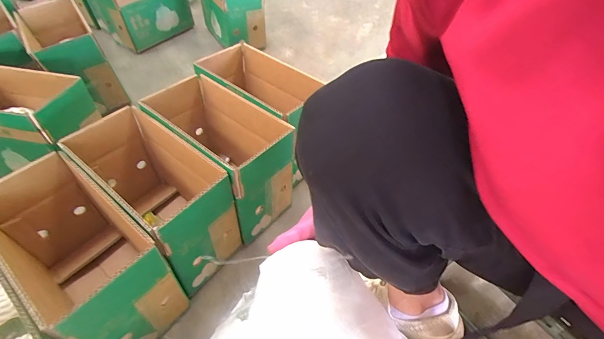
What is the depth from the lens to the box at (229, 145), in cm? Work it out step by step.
Edges: (185, 78), (286, 210)
Actual span across the line of sight ≈ 33.7 cm
Span in pixels = sqrt((286 - 185)^2 + (210 - 78)^2) = 166 px
Focal length ≈ 320 px
Distance = focal length * actual span / span in pixels = 320 * 33.7 / 166 = 65.0 cm
